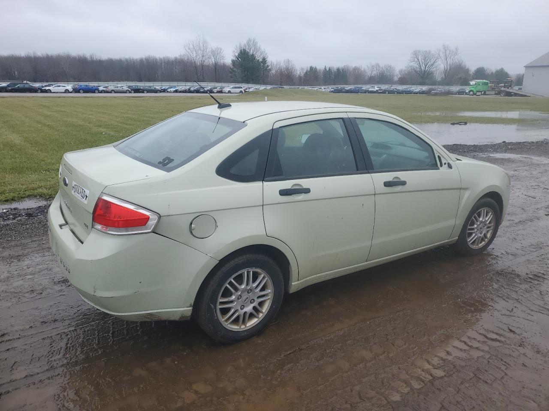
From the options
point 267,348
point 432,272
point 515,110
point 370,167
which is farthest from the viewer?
point 515,110

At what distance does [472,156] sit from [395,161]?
893 cm

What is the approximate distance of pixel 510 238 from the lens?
5.65 meters

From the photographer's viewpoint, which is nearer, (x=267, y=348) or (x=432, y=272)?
(x=267, y=348)

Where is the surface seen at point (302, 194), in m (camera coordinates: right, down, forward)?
(0.22, -0.09, 3.38)

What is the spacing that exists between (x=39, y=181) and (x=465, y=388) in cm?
773

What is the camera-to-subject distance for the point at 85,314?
12.1 ft

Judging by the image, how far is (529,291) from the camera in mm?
4234

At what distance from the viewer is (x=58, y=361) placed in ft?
10.0

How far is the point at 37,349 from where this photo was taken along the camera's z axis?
3186mm

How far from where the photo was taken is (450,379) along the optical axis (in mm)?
2965

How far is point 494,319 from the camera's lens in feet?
12.3

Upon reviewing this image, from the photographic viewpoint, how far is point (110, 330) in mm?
3457

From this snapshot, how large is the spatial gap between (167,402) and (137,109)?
85.9ft

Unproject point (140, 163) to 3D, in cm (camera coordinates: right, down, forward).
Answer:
(-104, -32, 331)

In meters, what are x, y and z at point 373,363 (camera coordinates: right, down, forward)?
(0.72, 1.15, 3.11)

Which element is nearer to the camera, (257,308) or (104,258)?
(104,258)

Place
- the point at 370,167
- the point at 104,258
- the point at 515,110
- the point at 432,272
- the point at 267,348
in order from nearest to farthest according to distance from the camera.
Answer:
the point at 104,258
the point at 267,348
the point at 370,167
the point at 432,272
the point at 515,110

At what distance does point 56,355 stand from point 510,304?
12.8 ft

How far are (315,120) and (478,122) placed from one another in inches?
938

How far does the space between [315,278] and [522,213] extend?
182 inches

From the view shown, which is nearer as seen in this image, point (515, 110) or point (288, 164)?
point (288, 164)

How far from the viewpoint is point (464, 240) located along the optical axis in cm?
487
